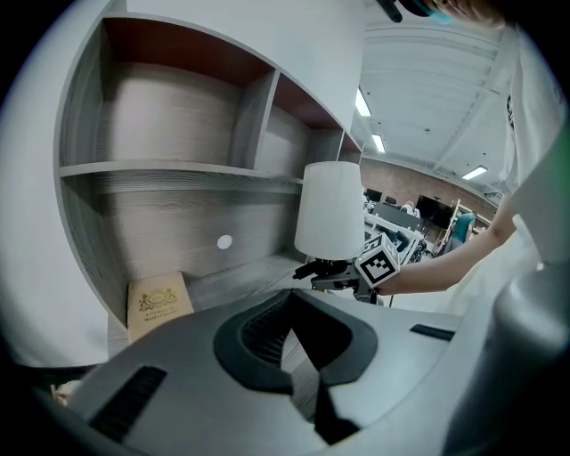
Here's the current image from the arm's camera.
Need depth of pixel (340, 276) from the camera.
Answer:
Around 27.4 cm
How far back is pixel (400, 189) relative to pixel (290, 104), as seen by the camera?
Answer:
Around 335.3 cm
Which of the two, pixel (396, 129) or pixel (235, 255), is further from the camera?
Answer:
Pixel (396, 129)
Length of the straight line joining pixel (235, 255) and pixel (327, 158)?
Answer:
Around 48.1 cm
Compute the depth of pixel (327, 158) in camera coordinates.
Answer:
Around 45.0 cm
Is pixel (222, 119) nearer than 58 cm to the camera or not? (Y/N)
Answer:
Y
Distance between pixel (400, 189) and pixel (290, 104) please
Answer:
Around 515.5 cm
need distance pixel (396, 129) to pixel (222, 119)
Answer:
Around 422.2 cm
